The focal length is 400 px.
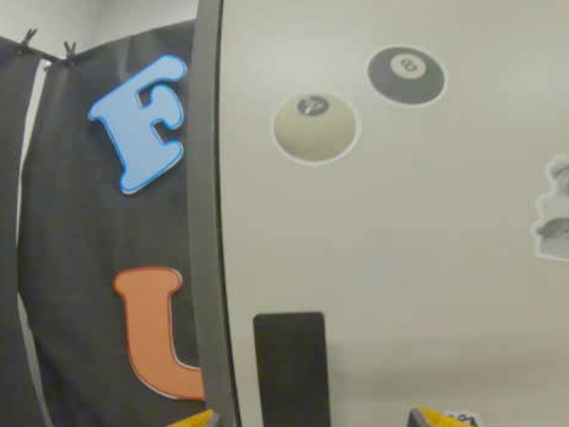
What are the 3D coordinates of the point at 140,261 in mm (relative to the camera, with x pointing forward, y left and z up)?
(895, 344, -121)

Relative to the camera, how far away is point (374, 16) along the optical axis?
0.219 metres

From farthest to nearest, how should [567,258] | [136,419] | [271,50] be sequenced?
[136,419] > [271,50] > [567,258]

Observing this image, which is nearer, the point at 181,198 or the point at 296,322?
the point at 296,322

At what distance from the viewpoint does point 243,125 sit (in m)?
0.223

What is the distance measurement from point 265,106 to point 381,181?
0.271 ft

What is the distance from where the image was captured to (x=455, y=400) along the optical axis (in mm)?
171

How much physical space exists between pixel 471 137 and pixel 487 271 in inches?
3.22

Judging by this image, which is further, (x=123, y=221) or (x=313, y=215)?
(x=123, y=221)

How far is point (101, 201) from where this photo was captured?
95.8 centimetres

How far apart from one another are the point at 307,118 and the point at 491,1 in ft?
0.541

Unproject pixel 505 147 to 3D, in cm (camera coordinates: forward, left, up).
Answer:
(19.0, -11.7, 4.5)

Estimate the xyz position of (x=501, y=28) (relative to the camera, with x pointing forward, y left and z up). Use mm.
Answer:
(201, -133, 143)

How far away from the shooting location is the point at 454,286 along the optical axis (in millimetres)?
183

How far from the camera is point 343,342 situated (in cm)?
19.0

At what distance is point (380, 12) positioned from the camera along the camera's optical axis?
0.719ft

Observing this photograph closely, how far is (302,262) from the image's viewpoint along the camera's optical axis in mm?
202

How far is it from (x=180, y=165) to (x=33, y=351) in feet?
2.600

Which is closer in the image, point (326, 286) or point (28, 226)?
point (326, 286)

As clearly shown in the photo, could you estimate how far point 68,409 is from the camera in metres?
0.920

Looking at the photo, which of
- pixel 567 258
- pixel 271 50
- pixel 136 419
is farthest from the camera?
pixel 136 419

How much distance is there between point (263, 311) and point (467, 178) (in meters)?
0.133

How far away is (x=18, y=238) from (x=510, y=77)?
129.8 centimetres
